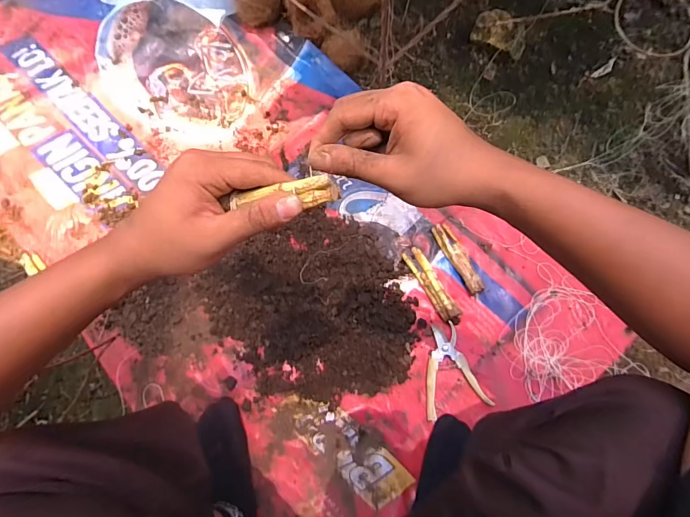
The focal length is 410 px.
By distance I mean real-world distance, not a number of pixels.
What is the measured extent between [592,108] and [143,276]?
930 mm

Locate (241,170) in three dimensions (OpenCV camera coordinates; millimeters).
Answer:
(-70, -59, 276)

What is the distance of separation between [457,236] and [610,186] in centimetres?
31.5

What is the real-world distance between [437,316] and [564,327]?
0.219 metres

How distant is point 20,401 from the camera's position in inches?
28.32

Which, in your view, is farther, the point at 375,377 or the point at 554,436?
the point at 375,377

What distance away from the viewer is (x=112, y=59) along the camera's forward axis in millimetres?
949

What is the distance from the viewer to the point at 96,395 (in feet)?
2.347

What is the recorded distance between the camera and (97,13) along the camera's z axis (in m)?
1.015

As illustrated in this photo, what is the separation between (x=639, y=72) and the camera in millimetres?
893

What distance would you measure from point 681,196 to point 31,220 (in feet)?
4.152

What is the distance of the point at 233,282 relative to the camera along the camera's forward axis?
0.755 metres

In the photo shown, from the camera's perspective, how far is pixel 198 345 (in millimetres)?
743

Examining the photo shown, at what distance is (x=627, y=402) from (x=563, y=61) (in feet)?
2.819

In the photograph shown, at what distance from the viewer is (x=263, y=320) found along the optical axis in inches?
29.22

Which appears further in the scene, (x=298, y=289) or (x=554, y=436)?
(x=298, y=289)

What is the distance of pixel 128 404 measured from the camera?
70.5 cm

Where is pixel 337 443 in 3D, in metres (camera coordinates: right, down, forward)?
(-0.012, 0.305, 0.678)

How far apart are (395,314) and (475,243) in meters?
0.207

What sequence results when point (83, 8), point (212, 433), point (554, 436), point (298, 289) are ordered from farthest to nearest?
point (83, 8) > point (298, 289) > point (212, 433) > point (554, 436)

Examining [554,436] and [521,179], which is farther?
[554,436]

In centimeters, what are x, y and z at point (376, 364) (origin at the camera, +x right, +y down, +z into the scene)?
(5.3, 18.0, 69.8)

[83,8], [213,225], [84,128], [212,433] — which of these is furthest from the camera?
[83,8]
